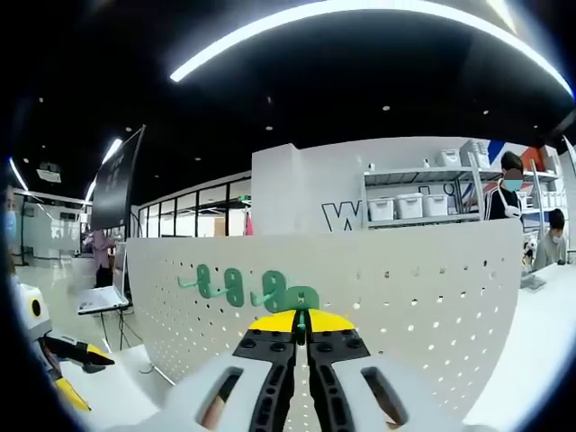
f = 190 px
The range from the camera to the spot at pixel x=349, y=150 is 2.628 m.
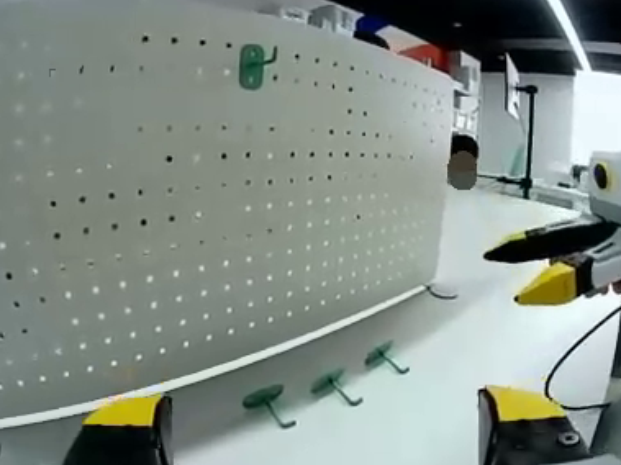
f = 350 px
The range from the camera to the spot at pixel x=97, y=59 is 0.210 m.
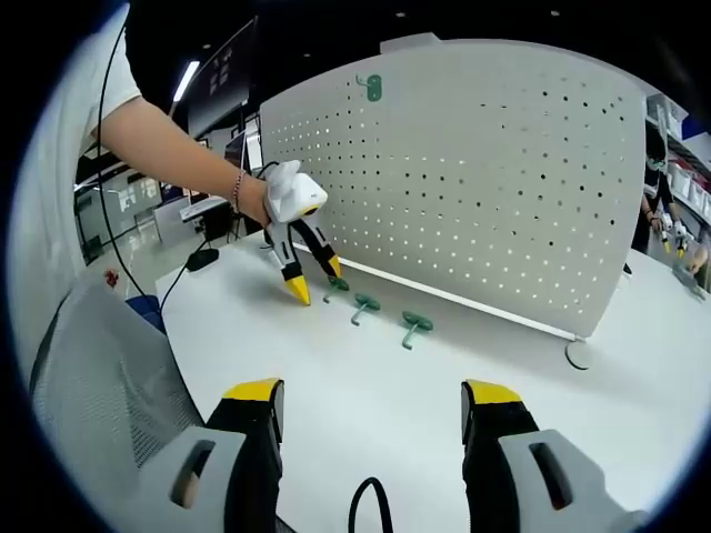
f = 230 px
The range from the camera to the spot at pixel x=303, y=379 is 0.233 m.
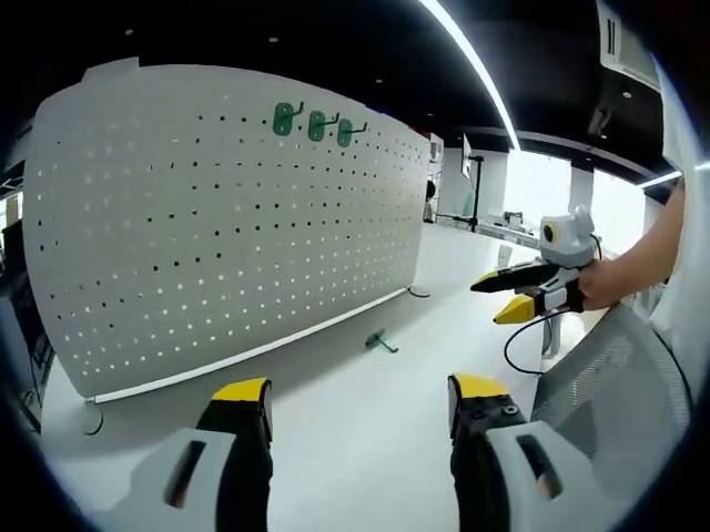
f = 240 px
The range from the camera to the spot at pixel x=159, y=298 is 0.186 m.
